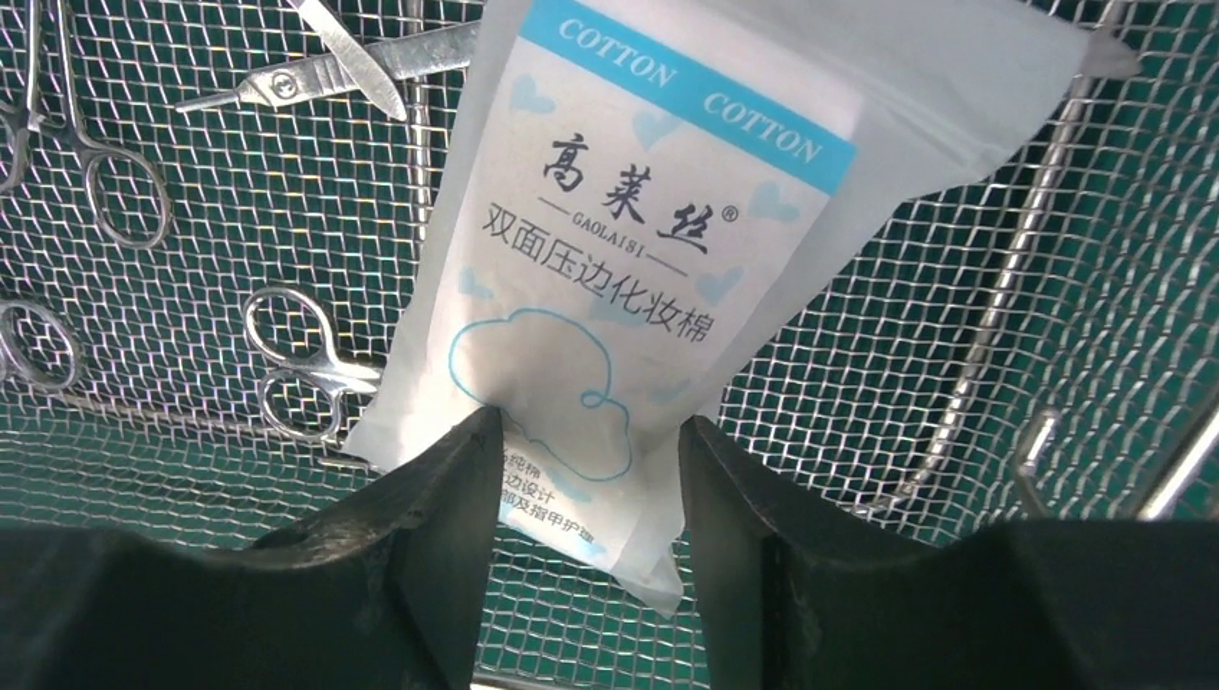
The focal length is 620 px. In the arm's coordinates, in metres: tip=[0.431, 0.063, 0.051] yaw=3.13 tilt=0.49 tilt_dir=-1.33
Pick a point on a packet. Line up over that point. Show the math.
Packet: pixel (696, 140)
Spot straight below the gripper: (589, 427)
Gap right in the image ≈ 0.022 m
Gap up in the image ≈ 0.066 m
Image right, in the arm's axes = (cos(yaw), sin(yaw)) = (cos(3.13), sin(3.13)) = (-1.000, 0.012)
Image up, in the arm's axes = (-sin(yaw), cos(yaw)) = (-0.012, -1.000)
Move = gap right × image right + gap up × image up = 0.022 × (-1.000, 0.012) + 0.066 × (-0.012, -1.000) = (-0.023, -0.066) m
Target = tip + move = (0.431, 0.063) + (-0.023, -0.066) = (0.408, -0.003) m
Length of the move = √((-0.023)² + (-0.066)²) = 0.070 m
Lined up to begin with (within 0.02 m)? 0.070 ≥ 0.02, so no
